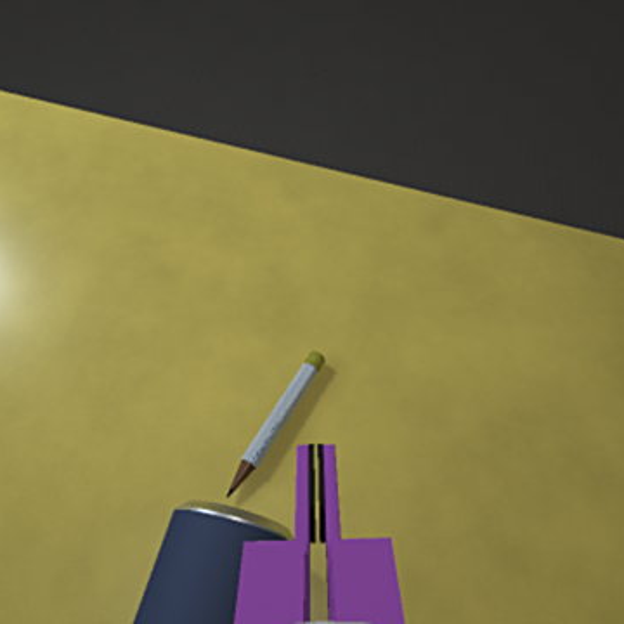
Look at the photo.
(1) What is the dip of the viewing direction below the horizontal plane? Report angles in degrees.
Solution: 61°
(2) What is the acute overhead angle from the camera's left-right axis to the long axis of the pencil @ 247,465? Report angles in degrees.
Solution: 60°
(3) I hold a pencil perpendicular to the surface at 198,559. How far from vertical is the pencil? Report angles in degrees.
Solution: 18°
